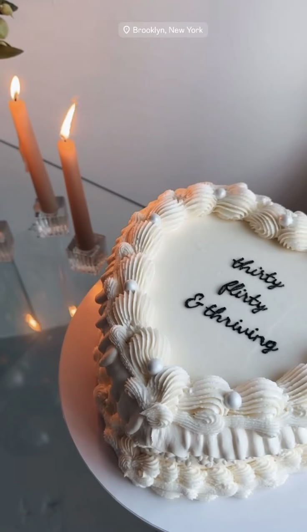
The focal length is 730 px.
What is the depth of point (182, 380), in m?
0.630
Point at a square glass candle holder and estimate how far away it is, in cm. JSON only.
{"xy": [51, 220], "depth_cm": 95.9}
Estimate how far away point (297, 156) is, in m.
1.031
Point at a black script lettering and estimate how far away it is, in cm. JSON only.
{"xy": [257, 273], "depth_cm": 71.9}
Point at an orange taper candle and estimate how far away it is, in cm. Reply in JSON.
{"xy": [75, 185], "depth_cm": 82.6}
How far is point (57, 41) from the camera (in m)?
0.921
